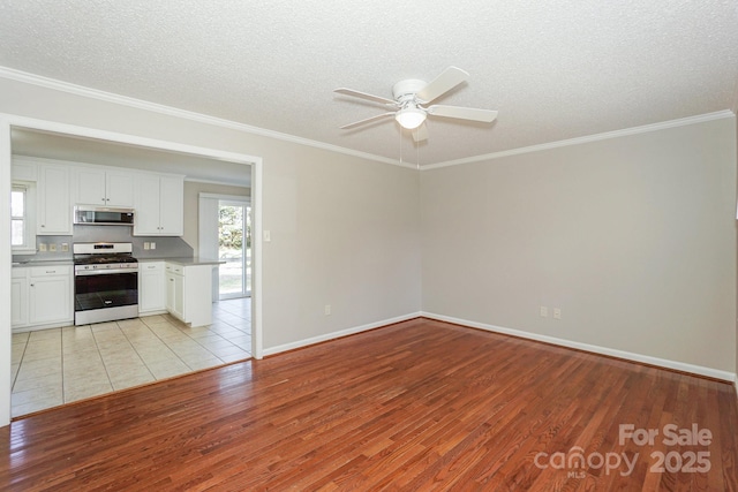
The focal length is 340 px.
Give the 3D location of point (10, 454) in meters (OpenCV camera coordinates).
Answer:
(-2.16, 1.26, 2.06)

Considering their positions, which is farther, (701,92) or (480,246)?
(480,246)

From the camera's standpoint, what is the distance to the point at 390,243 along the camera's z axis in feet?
16.8

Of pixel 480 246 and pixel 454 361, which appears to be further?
pixel 480 246

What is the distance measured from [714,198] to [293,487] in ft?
13.7

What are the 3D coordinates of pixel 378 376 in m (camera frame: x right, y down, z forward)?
(0.09, 1.24, 3.25)

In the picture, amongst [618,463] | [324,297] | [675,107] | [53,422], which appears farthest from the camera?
[324,297]

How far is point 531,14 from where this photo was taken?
5.75 ft

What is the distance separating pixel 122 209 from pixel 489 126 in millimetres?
5547

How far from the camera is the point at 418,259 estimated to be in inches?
218

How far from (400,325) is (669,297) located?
3097mm

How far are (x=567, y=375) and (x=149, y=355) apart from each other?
14.2 ft

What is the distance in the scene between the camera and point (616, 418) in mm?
2479

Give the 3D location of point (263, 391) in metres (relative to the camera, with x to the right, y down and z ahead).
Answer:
(-0.90, 1.24, 2.92)

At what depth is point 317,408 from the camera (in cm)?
263

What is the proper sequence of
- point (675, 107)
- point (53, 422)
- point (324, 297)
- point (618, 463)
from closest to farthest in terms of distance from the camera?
point (618, 463), point (53, 422), point (675, 107), point (324, 297)

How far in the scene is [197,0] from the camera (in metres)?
1.66

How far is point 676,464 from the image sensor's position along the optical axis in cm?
201

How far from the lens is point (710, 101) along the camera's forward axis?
2.84m

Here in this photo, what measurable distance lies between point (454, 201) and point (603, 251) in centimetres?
200

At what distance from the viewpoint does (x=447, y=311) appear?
5.22 m

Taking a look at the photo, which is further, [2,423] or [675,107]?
[675,107]

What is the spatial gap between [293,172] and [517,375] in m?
3.17
